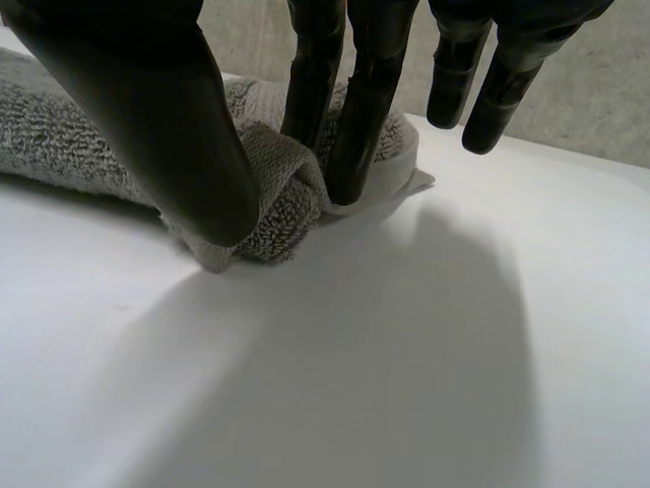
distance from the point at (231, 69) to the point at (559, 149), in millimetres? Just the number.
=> 539
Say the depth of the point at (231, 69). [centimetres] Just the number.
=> 69.6
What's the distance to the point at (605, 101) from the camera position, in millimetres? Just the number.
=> 535
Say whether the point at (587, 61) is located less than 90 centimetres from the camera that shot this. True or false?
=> True.
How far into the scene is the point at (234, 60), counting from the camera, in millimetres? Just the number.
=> 689
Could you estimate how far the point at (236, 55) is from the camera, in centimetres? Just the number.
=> 68.4
